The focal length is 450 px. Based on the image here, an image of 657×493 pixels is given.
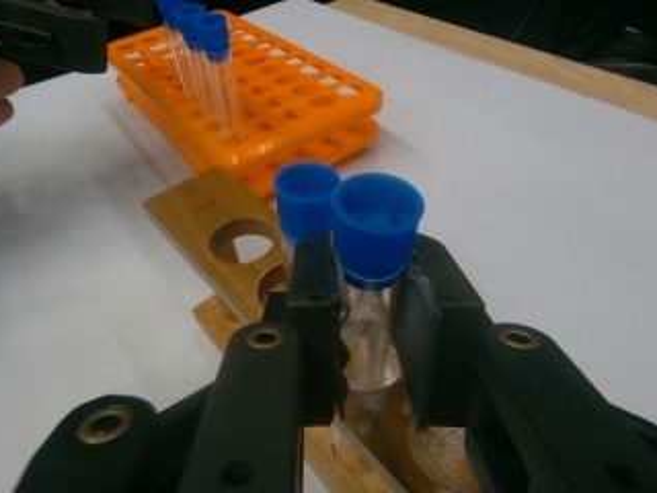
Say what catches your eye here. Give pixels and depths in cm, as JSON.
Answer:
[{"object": "orange rack", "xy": [298, 103], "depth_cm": 29.6}]

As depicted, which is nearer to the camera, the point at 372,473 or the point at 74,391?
the point at 372,473

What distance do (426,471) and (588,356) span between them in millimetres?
160

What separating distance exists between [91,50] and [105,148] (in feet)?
0.64

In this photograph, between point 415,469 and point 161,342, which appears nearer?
point 415,469

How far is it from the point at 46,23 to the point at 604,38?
2.09m

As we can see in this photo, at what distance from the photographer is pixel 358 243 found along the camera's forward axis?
0.244 feet

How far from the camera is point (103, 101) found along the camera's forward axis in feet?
1.37

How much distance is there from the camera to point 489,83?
1.291 feet

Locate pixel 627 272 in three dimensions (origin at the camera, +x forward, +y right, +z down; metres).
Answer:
(0.239, 0.160, 0.014)

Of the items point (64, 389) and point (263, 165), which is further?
point (263, 165)

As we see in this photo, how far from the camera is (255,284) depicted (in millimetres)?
138

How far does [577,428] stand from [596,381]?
0.18 metres

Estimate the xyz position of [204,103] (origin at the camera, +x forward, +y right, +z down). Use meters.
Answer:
(0.262, -0.073, -0.084)

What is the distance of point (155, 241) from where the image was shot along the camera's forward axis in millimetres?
281

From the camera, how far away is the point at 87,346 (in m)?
0.23

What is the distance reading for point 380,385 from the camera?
94 millimetres

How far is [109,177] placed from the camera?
13.05 inches
